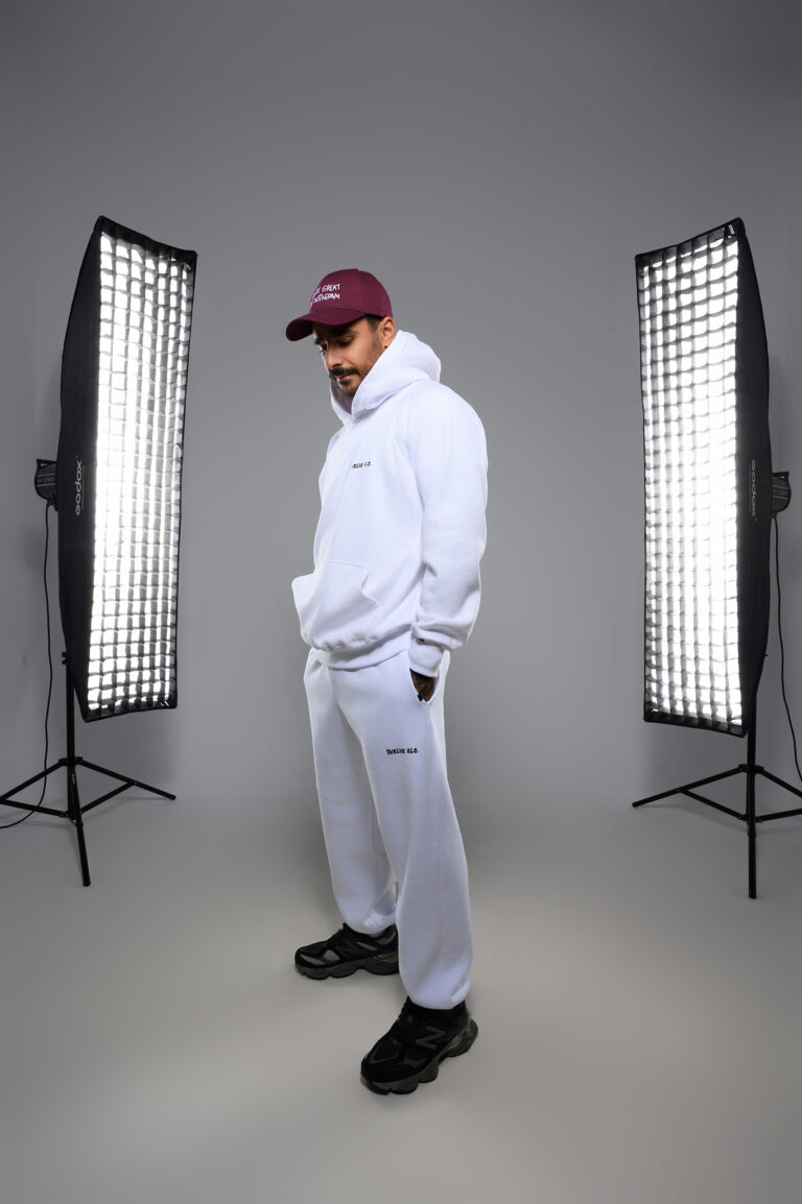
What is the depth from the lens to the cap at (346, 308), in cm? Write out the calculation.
Edges: (285, 329), (390, 303)
Real span across the line of sight ≈ 25.2 cm
Span in pixels = √((390 − 285)² + (329 − 303)²) = 108 px
Focal length ≈ 670 px
Distance = focal length × real span ÷ span in pixels = 670 × 25.2 ÷ 108 = 156.3 cm
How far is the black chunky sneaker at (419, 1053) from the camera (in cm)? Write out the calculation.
Edges: (464, 1002), (396, 1095)
Real span across the line of sight ≈ 24.8 cm
Span in pixels = √((464 − 396)² + (1095 − 1002)²) = 115 px
Distance = focal length × real span ÷ span in pixels = 670 × 24.8 ÷ 115 = 144.5 cm
